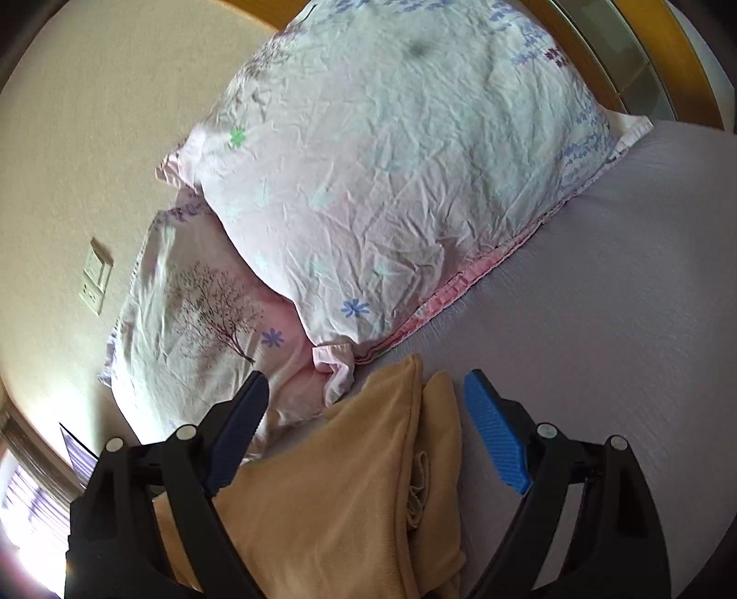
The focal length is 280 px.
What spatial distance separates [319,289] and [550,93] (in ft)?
0.911

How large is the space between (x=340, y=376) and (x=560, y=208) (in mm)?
296

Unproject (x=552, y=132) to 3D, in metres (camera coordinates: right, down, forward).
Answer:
(0.158, -0.144, 0.171)

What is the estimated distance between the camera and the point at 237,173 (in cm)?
23.2

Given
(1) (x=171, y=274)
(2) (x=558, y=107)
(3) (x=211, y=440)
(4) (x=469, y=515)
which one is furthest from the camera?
(1) (x=171, y=274)

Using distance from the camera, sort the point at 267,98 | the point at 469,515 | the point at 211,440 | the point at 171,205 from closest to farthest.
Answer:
1. the point at 211,440
2. the point at 469,515
3. the point at 267,98
4. the point at 171,205

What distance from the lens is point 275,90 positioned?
0.632 feet

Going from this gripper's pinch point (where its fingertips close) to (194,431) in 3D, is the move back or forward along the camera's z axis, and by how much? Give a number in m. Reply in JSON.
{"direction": "back", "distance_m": 0.062}

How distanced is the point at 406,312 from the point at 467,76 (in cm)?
22.6

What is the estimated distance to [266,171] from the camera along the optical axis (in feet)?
0.719

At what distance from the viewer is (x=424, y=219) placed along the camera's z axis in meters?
0.219

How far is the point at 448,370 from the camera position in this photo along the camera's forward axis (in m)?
0.224

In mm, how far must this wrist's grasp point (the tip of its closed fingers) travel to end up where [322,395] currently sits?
213

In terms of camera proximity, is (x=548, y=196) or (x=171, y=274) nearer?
(x=548, y=196)

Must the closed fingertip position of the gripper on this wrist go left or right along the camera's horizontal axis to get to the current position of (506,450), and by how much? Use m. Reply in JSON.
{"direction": "right", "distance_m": 0.042}

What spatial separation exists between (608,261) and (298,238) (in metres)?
0.255

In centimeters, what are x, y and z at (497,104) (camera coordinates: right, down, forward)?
(10.1, -15.4, 16.5)

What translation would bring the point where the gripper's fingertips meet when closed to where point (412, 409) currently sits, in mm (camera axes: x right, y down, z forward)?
(30, 38, 55)

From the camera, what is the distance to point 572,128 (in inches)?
6.58

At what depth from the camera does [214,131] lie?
0.230 metres

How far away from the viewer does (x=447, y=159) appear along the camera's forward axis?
0.628 ft

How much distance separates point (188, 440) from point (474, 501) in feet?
0.498

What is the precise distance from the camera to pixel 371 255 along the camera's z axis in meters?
0.236

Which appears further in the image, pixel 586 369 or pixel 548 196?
pixel 548 196

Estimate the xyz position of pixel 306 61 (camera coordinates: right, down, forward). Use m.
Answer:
(-0.053, -0.208, 0.177)

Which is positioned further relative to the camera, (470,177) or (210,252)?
(210,252)

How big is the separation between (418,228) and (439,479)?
18.4 cm
